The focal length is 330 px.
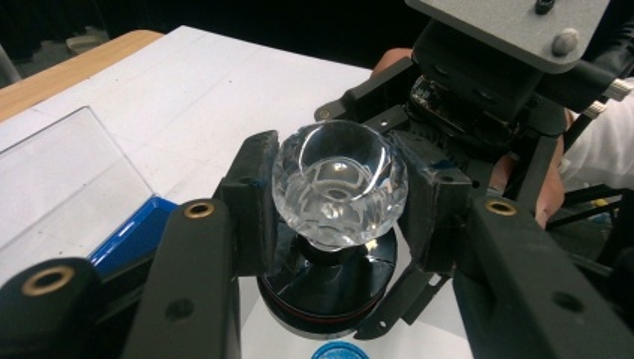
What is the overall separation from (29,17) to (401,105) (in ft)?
7.514

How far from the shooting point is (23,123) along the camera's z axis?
34.2cm

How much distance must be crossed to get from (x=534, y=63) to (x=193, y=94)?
392mm

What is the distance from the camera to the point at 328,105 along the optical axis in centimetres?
16.3

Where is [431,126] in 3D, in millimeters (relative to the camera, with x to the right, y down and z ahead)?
(53, -25, 152)

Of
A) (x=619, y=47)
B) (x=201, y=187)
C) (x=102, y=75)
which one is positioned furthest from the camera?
(x=102, y=75)

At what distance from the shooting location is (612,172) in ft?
0.798

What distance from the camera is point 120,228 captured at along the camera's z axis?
242 mm

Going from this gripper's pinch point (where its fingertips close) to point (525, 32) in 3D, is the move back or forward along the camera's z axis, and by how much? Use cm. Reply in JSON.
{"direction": "back", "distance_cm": 1.7}

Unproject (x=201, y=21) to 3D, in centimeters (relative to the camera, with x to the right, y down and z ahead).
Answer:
(-33.8, -45.9, 93.6)

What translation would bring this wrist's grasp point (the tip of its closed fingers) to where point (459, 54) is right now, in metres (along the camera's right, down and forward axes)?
(0.046, -0.040, 0.008)

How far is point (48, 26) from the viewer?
5.827 ft

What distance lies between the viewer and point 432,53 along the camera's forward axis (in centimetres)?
12.0

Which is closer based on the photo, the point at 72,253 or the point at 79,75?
the point at 72,253

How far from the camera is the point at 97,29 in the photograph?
2028mm

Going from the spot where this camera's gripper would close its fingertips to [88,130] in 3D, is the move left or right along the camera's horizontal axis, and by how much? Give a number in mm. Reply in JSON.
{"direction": "left", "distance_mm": 163}

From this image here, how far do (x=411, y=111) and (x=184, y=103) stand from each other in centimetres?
32.2

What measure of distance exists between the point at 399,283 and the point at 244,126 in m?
0.291

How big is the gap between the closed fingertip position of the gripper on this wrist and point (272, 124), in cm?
28.4

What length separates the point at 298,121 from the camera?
1.268 ft

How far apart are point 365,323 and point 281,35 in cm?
82.1

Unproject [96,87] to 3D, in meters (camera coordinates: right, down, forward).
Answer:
(-0.275, -0.115, 0.401)

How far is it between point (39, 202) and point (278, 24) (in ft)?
2.381

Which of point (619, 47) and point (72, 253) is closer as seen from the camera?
point (619, 47)

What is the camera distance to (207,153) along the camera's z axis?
0.335 metres

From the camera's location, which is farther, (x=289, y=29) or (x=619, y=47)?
(x=289, y=29)

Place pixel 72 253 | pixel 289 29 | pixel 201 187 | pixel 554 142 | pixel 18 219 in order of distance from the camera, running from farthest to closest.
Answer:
pixel 289 29, pixel 201 187, pixel 72 253, pixel 18 219, pixel 554 142
